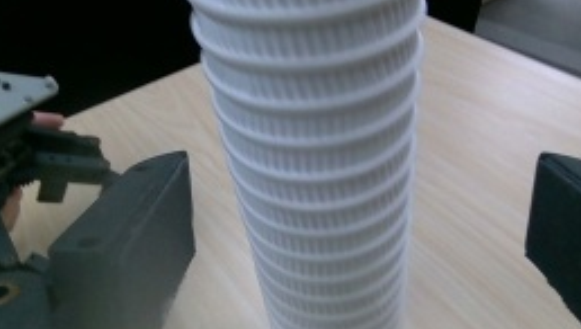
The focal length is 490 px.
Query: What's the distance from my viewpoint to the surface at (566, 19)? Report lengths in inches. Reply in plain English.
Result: It's about 74.2 inches away.
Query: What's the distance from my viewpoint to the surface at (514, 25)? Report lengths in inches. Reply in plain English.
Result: It's about 74.9 inches away.
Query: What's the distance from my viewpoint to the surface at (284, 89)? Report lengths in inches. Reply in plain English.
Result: It's about 6.2 inches away.
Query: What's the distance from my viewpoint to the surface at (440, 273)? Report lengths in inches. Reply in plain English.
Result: It's about 13.4 inches away.
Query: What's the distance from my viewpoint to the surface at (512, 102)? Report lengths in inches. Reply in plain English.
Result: It's about 18.7 inches away.
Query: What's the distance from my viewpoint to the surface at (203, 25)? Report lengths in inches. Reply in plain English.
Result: It's about 6.3 inches away.
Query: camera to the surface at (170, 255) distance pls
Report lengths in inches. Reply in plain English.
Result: About 3.4 inches.
